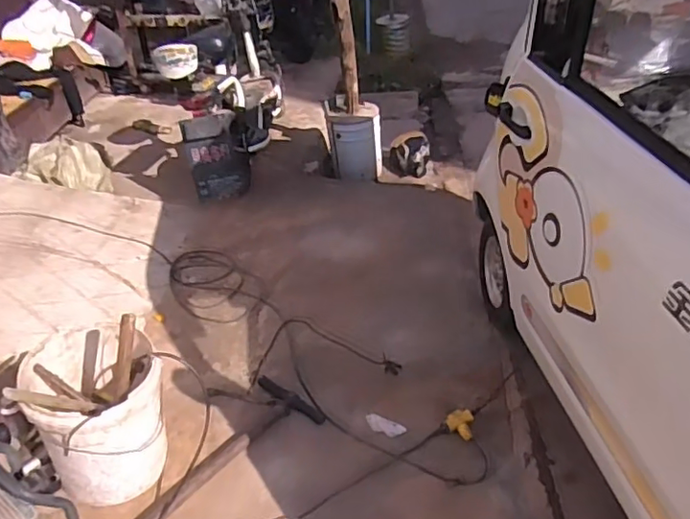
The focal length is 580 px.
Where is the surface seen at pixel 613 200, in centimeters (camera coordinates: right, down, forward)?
(51.5, -11.3, 110.1)

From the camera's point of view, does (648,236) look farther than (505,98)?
No

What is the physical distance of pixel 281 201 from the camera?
2.739 metres

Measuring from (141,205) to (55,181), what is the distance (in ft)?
1.245

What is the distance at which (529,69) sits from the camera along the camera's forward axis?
142.0cm

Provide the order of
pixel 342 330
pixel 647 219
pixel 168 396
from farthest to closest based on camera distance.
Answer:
pixel 342 330 → pixel 168 396 → pixel 647 219

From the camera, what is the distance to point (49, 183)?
8.255 ft

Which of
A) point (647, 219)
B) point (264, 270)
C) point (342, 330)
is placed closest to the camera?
point (647, 219)

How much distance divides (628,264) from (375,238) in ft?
4.774

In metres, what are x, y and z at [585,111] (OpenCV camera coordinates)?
(0.493, -0.302, 1.187)

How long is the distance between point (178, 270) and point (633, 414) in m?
1.671

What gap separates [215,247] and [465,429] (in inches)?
49.62

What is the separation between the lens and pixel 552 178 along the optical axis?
1306mm

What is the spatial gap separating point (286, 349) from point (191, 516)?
63.9 centimetres

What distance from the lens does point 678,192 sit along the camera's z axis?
0.943 metres

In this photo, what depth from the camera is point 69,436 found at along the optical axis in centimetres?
125.2

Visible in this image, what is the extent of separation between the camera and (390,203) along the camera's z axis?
9.142 feet

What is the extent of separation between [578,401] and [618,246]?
1.552 feet

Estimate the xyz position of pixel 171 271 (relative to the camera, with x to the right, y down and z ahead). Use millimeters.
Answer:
(-668, 49, 2223)

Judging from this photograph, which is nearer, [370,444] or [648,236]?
[648,236]

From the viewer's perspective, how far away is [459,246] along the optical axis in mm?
2521

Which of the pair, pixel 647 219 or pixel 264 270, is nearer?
pixel 647 219

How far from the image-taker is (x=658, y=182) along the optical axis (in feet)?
3.224
